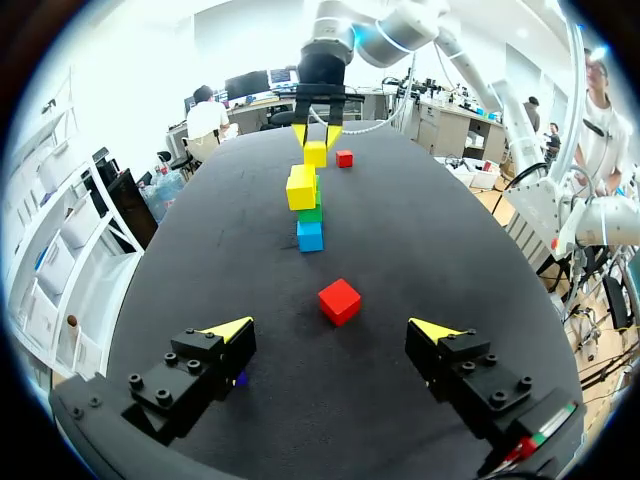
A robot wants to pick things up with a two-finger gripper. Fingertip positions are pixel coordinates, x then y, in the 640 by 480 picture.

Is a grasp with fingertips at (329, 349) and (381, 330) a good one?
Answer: No

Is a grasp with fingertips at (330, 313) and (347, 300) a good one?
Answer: No

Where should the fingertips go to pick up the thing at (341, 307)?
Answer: [[310, 323], [360, 285]]

